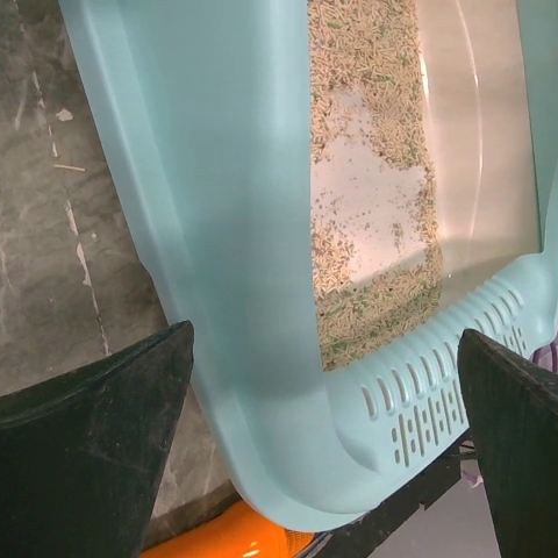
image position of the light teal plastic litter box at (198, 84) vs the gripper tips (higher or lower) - higher
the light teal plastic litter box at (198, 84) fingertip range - 9 cm
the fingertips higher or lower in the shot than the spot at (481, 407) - higher
